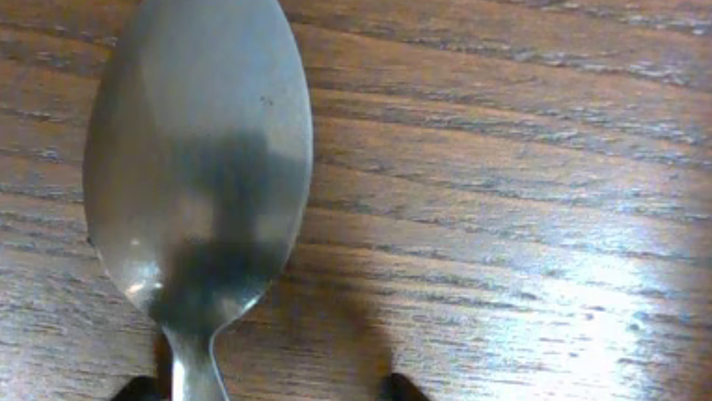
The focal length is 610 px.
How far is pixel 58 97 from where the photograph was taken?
0.249ft

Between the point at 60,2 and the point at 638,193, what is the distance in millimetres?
81

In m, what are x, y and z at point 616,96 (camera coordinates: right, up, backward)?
(0.033, 0.013, -0.083)

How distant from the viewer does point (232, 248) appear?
81 mm

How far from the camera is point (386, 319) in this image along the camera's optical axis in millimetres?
94

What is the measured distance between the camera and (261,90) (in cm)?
7.4

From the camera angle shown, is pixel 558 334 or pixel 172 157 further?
pixel 558 334

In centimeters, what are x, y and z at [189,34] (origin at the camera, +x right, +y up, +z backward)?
(-2.0, 2.0, -7.1)

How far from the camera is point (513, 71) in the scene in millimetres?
80

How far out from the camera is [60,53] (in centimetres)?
7.4

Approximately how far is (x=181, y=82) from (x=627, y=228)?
6.5cm

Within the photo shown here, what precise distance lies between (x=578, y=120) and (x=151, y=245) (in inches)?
2.33

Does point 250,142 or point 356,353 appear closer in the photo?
point 250,142

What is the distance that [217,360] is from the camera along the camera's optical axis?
0.312 ft

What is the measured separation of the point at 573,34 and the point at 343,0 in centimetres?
2.9

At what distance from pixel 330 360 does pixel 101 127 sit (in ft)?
0.164

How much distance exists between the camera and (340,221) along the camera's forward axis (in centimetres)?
8.7

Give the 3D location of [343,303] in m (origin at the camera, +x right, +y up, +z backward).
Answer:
(-0.002, -0.015, -0.092)

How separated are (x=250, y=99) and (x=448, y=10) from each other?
27mm

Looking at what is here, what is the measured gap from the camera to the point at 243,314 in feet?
0.290
